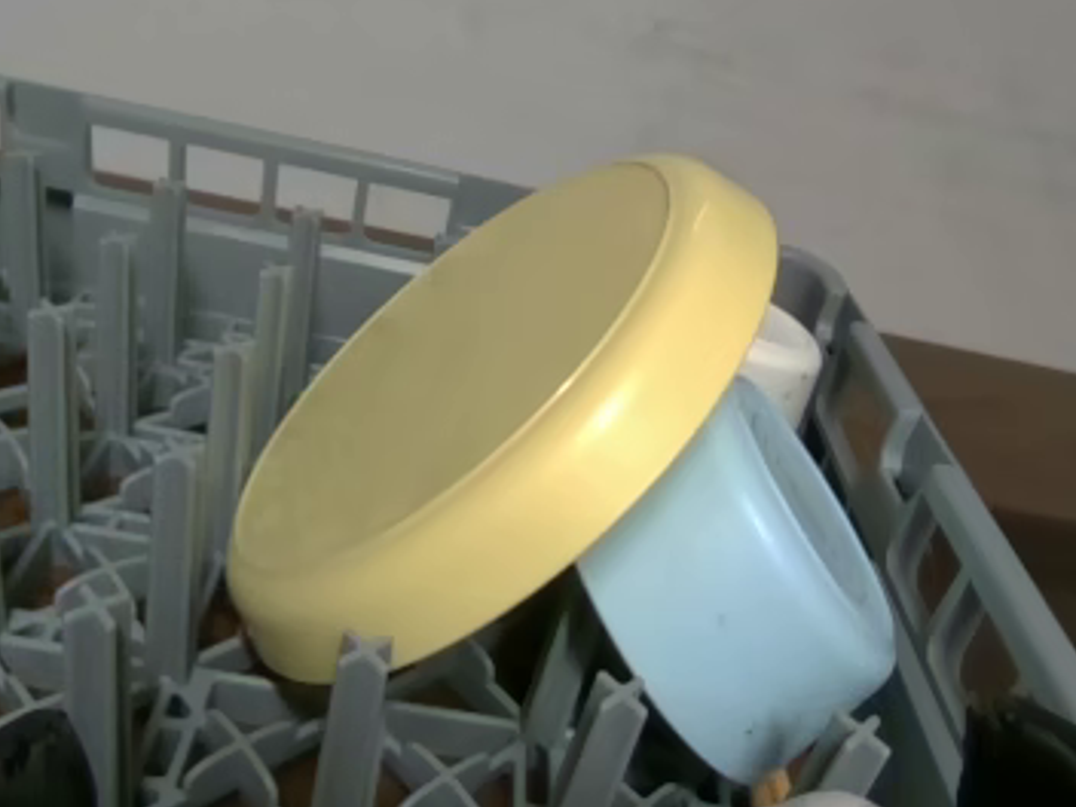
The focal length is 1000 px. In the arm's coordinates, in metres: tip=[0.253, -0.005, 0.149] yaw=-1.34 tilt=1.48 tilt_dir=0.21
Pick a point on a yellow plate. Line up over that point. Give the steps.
Yellow plate: at (502, 408)
Going straight down, the gripper lands: below the image
Offset right in the image ≈ 0.006 m
Offset up in the image ≈ 0.125 m
Image right, in the arm's axes = (cos(yaw), sin(yaw)) = (cos(-1.34), sin(-1.34)) = (0.229, -0.973)
Image up, in the arm's axes = (-sin(yaw), cos(yaw)) = (0.973, 0.229)
Move = offset right · image right + offset up · image up = 0.006 · (0.229, -0.973) + 0.125 · (0.973, 0.229) = (0.123, 0.023) m
Goal = tip + move = (0.253, -0.005) + (0.123, 0.023) = (0.376, 0.018) m
Distance to move = √(0.123² + 0.023²) = 0.125 m
Lined up to begin with (within 0.02 m)? 0.125 ≥ 0.02, so no
